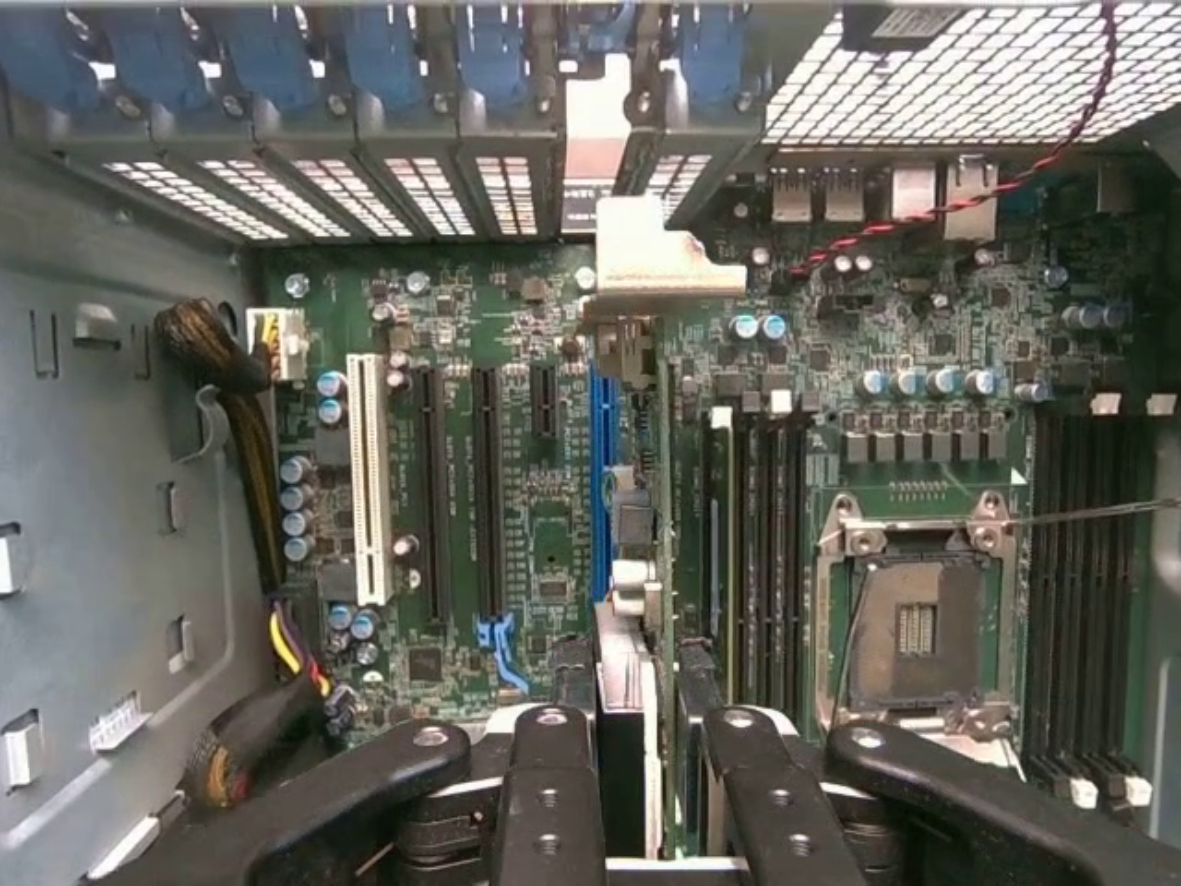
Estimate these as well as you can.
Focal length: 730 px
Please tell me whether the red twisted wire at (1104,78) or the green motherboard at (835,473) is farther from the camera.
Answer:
the green motherboard
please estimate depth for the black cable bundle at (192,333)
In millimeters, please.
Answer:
roughly 184 millimetres
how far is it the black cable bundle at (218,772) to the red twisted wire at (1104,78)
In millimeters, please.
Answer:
roughly 269 millimetres
